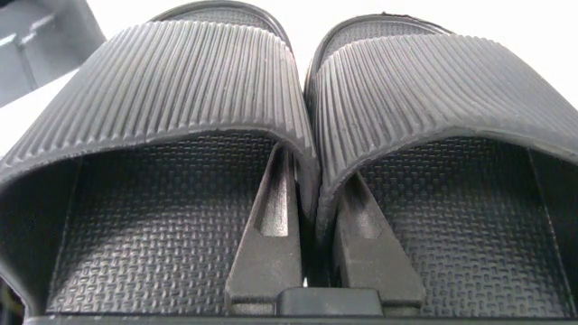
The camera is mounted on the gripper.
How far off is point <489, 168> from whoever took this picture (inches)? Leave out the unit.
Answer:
4.7
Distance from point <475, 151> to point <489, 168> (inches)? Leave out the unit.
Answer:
0.4
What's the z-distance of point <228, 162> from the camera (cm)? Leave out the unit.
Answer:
11.5
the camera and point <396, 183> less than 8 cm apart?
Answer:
No.
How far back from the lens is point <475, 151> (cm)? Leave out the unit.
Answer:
11.8
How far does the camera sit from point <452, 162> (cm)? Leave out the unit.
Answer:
12.1
